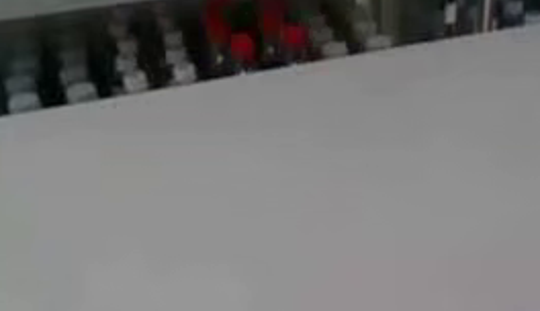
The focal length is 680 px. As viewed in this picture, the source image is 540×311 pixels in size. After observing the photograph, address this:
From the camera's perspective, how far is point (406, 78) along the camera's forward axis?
415mm

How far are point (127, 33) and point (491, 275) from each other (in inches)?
36.36

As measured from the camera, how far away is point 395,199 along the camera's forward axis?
31.3cm

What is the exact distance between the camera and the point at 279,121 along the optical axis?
0.384 meters

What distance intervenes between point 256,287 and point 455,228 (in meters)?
0.092

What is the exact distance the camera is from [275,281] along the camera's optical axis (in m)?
0.275

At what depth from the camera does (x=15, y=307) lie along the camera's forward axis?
0.277 m

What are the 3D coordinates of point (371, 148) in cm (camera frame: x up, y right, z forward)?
(0.4, 5.4, 35.3)

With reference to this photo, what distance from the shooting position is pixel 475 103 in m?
0.384

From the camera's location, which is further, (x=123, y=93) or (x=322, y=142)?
(x=123, y=93)

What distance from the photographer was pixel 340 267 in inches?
10.95

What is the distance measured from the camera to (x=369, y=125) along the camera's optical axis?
0.372 meters

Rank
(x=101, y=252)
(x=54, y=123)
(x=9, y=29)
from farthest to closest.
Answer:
(x=9, y=29), (x=54, y=123), (x=101, y=252)

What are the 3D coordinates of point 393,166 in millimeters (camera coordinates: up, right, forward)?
(-6, 63, 337)

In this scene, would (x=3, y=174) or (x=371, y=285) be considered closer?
(x=371, y=285)

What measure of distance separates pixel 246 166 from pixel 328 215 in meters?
0.060

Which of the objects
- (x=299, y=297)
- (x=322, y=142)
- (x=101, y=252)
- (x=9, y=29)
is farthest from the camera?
(x=9, y=29)

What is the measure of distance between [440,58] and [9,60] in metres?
0.799

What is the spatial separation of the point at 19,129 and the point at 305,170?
168 mm

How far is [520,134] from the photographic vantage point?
0.353 meters

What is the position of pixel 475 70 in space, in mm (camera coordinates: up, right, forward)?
(53, 129, 419)

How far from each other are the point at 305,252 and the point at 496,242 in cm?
8.3

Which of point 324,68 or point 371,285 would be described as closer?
point 371,285
